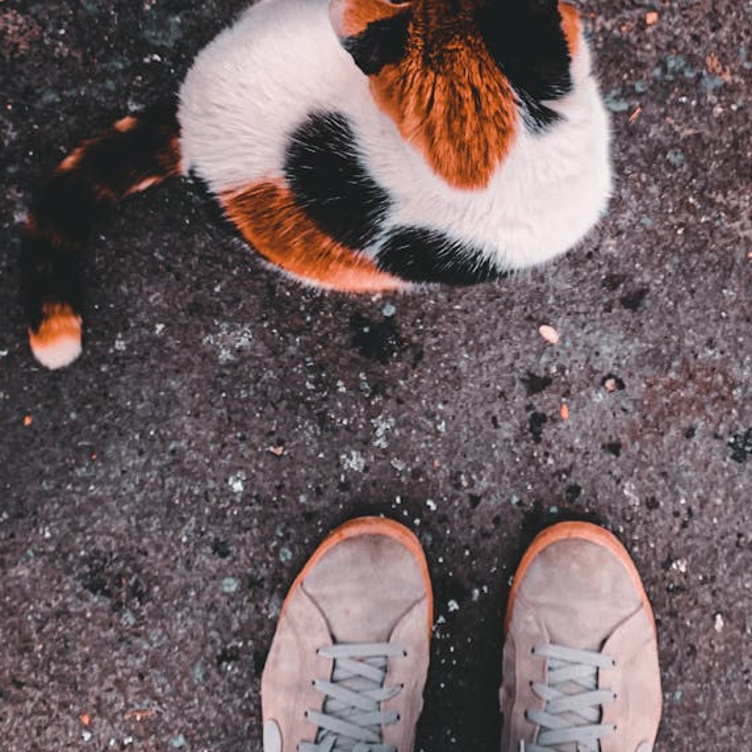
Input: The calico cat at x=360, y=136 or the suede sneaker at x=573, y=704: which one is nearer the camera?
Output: calico cat
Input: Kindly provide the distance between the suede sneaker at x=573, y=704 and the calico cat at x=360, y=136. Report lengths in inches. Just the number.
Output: 17.0
